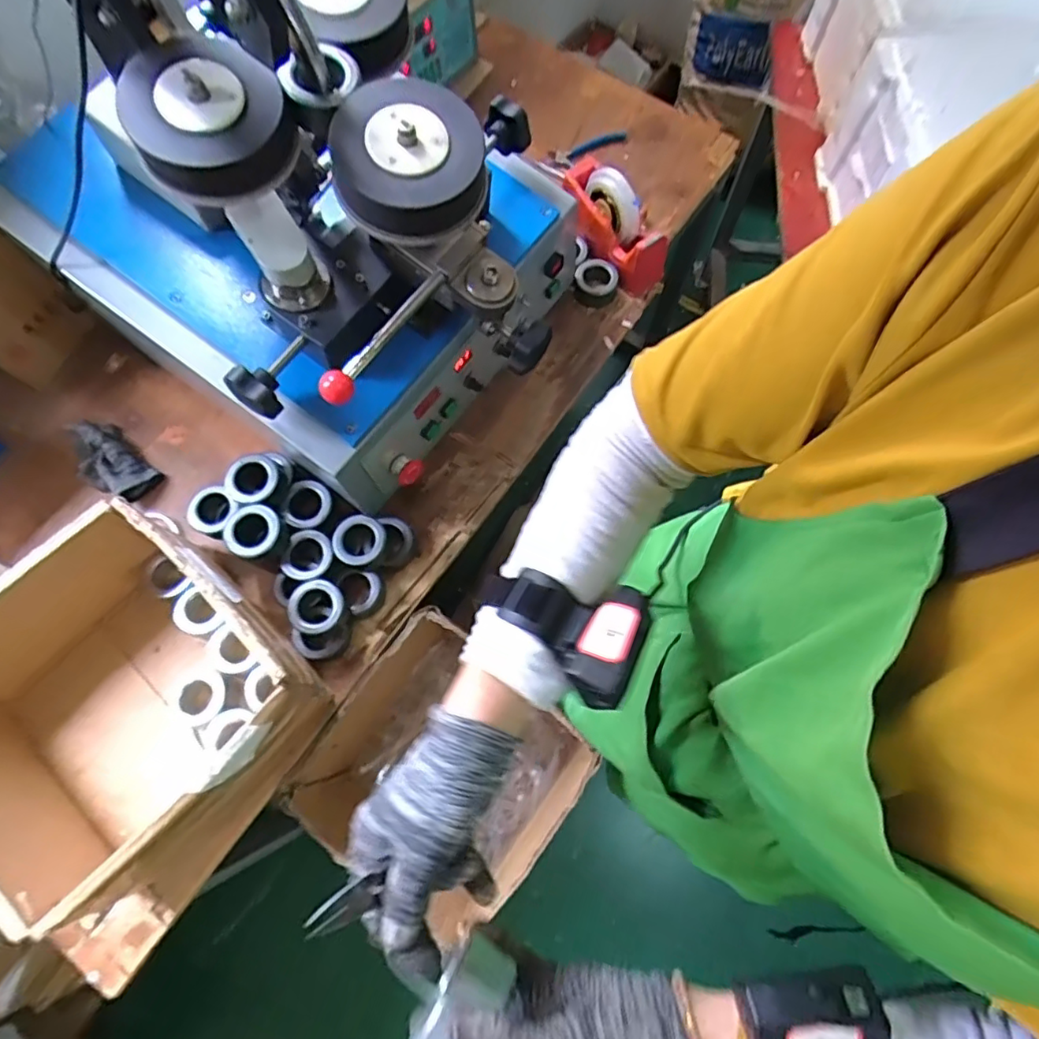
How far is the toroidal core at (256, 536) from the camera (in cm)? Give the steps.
Endpoints: (222, 532), (289, 532)
True size ≈ 8.5 cm
Apparent size = 289 - 222 = 67 px
Focal length ≈ 590 px
Depth = focal length * true size / apparent size = 590 * 8.5 / 67 = 74.9 cm
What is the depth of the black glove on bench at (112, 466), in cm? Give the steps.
Endpoints: (74, 424), (144, 497)
True size ≈ 14.5 cm
Apparent size = sqrt((144 - 74)^2 + (497 - 424)^2) = 101 px
Depth = focal length * true size / apparent size = 590 * 14.5 / 101 = 84.7 cm
